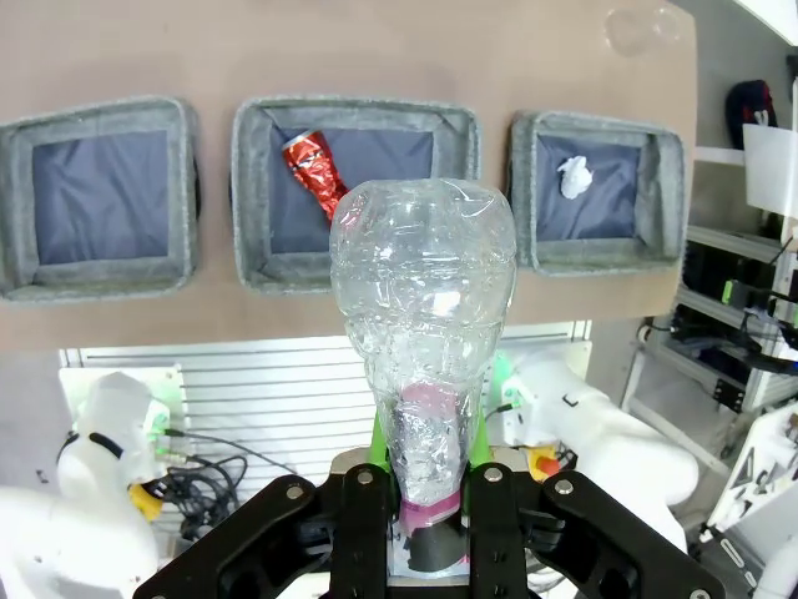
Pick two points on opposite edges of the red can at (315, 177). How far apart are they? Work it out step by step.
Real size: about 4.4 cm
Edges: (303, 185), (335, 166)
Apparent size = sqrt((335 - 303)^2 + (185 - 166)^2) = 37 px
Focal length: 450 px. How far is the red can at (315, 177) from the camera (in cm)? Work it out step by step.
Distance = focal length * real size / apparent size = 450 * 4.4 / 37 = 53.5 cm
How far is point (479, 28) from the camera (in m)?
0.532
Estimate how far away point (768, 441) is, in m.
1.320
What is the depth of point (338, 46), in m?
0.499
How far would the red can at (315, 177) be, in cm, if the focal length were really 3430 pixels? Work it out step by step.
Distance = focal length * real size / apparent size = 3430 * 4.4 / 37 = 407.9 cm
